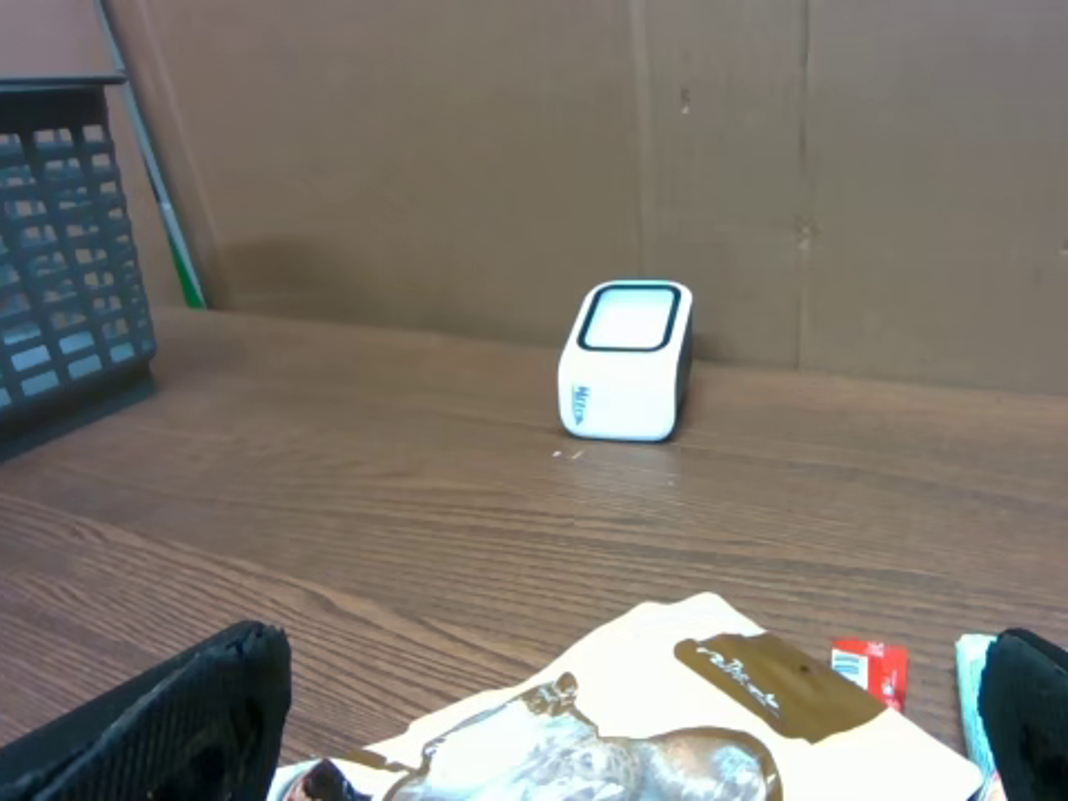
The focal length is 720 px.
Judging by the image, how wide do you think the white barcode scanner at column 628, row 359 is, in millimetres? 96 mm
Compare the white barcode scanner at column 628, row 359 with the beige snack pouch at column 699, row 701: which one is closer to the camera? the beige snack pouch
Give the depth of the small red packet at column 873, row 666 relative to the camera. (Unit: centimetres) 32 cm
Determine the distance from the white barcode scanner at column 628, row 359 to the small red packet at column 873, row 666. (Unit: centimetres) 28 cm
